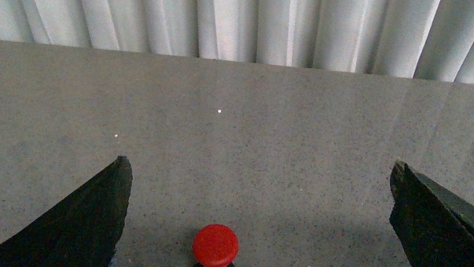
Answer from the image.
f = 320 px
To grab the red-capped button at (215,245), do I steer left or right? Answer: left
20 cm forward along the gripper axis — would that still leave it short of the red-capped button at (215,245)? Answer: No.
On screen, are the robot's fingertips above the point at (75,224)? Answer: Yes.
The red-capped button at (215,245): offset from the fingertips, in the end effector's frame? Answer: 2.0 cm to the left, 16.3 cm down, 9.0 cm forward.
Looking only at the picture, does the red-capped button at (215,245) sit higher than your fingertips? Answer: No.
